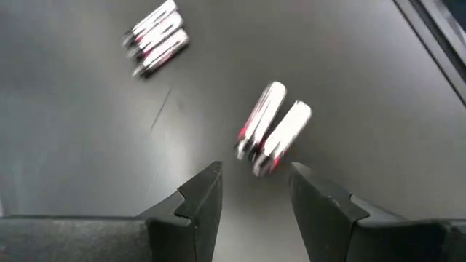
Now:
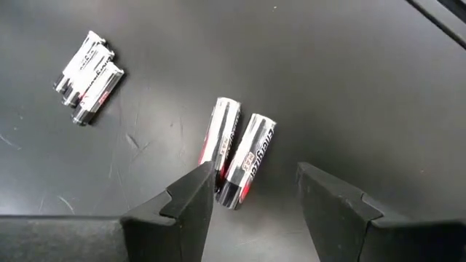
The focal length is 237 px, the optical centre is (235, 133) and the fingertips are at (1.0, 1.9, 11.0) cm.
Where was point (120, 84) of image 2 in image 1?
[181, 51]
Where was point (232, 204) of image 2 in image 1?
[263, 171]
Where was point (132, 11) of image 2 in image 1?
out of view
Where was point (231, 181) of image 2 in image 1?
[266, 154]
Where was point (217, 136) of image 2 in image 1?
[261, 116]
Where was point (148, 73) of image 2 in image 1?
[207, 45]
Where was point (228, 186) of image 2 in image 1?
[262, 156]
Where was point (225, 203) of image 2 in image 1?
[257, 170]
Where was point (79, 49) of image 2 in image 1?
[153, 12]
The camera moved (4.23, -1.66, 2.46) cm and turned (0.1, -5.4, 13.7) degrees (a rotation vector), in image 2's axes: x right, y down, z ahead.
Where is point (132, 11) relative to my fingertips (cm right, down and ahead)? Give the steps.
Match in image 1: out of view, so can't triangulate
Estimated depth ≈ 15.1 cm
Right of the camera = (x - centre x) × depth / focal length = (132 - 235) × 15.1 / 237 = -6.6 cm
Down from the camera = (y - centre y) × depth / focal length = (11 - 133) × 15.1 / 237 = -7.8 cm
From the fingertips = (right, down, depth) - fingertips = (-6.6, -7.8, 15.1) - (1.0, 1.9, 11.0) = (-7.6, -9.7, 4.1) cm
If I closed now, would that point be between the fingertips? no
